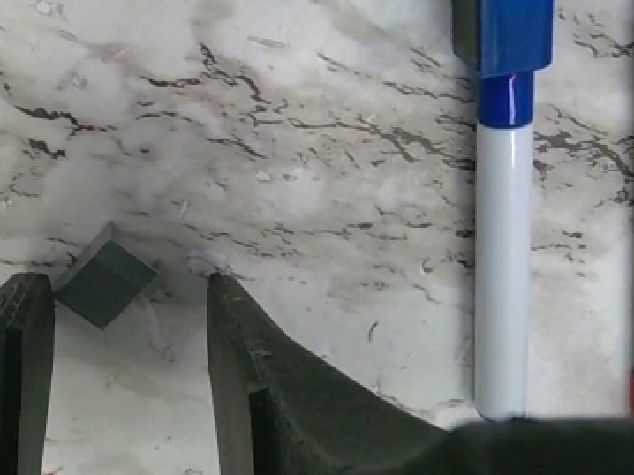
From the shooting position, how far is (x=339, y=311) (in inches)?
6.32

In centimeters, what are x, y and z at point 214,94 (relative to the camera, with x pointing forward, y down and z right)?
(13.2, -2.5, -1.8)

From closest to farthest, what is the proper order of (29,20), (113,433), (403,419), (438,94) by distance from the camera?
(403,419) < (29,20) < (438,94) < (113,433)

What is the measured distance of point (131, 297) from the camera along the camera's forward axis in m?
0.15

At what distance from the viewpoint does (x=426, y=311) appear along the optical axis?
0.538 ft

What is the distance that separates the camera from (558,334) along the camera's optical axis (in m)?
0.17

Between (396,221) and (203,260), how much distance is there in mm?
37

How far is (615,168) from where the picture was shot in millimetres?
155

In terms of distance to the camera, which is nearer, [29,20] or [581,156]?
[29,20]

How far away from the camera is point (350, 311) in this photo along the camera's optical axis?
16.1 centimetres

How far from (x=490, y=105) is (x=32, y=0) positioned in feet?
0.25

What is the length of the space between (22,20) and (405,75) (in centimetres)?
6.6

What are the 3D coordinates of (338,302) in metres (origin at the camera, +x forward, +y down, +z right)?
(0.159, 0.013, 0.003)

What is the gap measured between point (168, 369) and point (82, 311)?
0.078 feet

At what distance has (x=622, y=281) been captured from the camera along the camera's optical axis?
0.17 m

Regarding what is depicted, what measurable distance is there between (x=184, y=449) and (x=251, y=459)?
0.10 meters

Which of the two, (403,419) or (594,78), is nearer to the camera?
(403,419)

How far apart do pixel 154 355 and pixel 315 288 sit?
0.118ft

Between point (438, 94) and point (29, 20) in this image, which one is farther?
point (438, 94)

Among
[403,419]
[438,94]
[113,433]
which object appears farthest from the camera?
[113,433]

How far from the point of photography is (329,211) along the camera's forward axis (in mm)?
148

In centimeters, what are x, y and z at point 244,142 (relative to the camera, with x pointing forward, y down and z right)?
(13.8, -1.7, -1.3)

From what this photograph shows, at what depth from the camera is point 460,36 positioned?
13.1 cm
